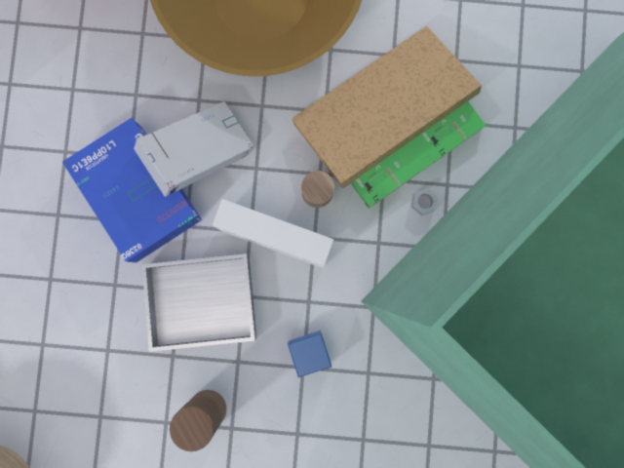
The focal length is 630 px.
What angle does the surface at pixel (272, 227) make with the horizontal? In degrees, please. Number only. 0
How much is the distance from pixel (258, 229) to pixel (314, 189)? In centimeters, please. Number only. 6.2
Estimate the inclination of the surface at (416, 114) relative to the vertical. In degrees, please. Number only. 75
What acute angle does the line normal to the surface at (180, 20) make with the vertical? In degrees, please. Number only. 47
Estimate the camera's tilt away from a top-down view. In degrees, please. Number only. 4
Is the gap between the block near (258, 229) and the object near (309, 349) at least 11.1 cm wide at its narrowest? no
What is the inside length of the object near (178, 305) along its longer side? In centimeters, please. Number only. 7.8
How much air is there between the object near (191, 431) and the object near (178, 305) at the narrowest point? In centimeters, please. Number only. 3.7
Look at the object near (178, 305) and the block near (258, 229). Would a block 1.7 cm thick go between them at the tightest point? no
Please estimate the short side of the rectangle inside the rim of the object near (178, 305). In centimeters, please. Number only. 6.3
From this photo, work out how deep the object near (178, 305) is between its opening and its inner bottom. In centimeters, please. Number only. 2.0
